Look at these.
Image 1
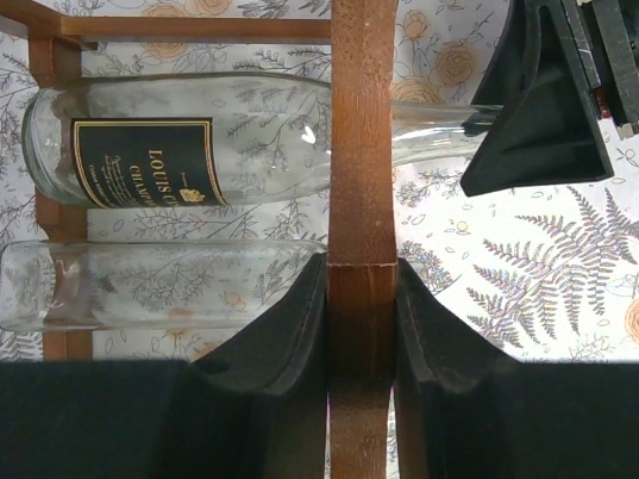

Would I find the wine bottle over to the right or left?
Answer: left
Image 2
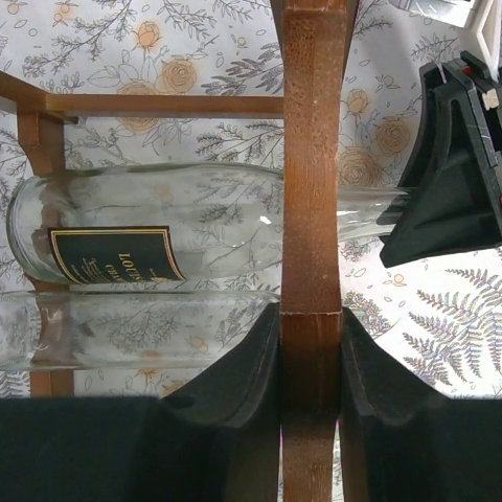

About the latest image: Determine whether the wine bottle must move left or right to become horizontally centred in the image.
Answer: right
